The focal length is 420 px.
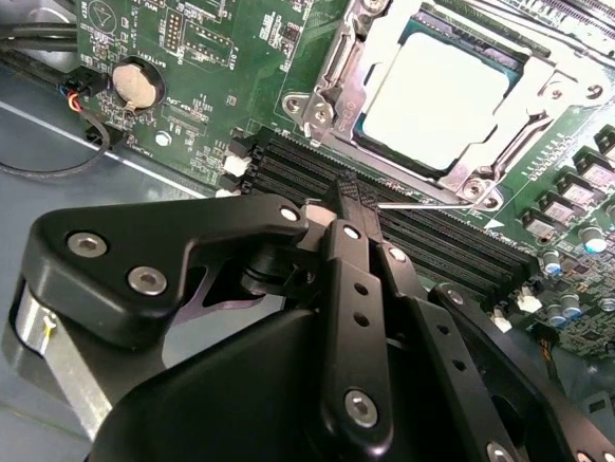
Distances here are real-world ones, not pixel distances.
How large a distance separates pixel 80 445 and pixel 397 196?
0.150 m

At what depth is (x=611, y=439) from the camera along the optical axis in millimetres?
175

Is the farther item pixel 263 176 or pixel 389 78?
pixel 263 176

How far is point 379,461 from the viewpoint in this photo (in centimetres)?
6.5

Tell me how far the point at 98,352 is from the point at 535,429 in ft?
0.286

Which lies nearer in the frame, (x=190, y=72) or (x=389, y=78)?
(x=389, y=78)

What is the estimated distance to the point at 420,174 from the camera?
0.173 meters

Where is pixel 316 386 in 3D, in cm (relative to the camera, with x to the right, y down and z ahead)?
(0.1, 2.5, 6.6)

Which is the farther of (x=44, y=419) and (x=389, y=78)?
(x=389, y=78)

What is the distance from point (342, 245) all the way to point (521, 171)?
0.097 meters

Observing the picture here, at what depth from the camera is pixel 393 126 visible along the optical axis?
0.160 meters

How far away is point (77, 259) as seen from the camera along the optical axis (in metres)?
0.070

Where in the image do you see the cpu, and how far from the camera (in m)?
(444, 86), 0.145 m

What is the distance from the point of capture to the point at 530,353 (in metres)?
0.221

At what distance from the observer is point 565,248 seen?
18.6cm

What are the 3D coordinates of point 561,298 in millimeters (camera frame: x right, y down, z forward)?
(126, 34, 204)

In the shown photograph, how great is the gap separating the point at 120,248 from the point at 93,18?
141 mm

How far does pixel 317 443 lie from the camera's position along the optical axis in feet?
0.202
